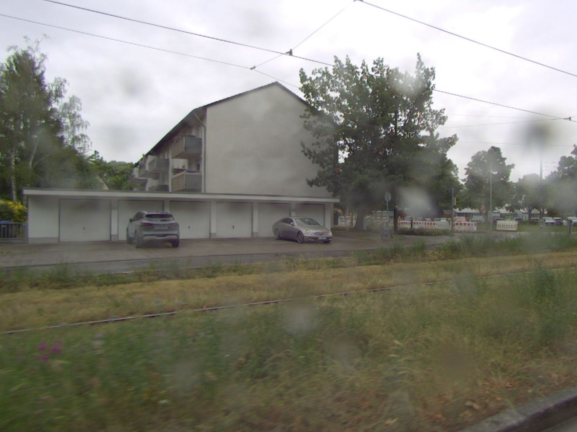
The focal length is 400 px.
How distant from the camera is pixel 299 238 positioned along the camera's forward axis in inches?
853

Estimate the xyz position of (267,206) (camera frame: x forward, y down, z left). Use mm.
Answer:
(26292, -589, 1330)

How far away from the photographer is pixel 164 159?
43.0 m

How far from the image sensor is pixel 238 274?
986 cm

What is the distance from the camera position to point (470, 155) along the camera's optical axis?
45.0 m

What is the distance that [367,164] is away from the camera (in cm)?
2719

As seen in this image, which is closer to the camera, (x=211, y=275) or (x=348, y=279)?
(x=348, y=279)

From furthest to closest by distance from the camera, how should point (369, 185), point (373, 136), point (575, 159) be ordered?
point (575, 159) > point (373, 136) > point (369, 185)

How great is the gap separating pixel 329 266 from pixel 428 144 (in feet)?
61.3

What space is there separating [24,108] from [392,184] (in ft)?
99.4

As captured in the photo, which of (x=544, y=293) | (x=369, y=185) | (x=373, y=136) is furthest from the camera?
(x=373, y=136)

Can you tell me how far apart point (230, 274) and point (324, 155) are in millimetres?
26016

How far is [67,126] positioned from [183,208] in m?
21.2

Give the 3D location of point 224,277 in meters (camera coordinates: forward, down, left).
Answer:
(9.54, 1.38, 1.49)

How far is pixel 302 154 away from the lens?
3390 cm

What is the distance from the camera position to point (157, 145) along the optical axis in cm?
4832

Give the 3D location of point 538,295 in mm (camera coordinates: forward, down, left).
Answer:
(5607, 1097, -3562)

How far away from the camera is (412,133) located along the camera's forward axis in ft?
106

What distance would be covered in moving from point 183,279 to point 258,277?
1.67 meters

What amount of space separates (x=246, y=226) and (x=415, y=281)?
1777cm

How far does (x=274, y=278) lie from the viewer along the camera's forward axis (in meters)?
9.54

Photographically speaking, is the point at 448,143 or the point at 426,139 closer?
the point at 426,139
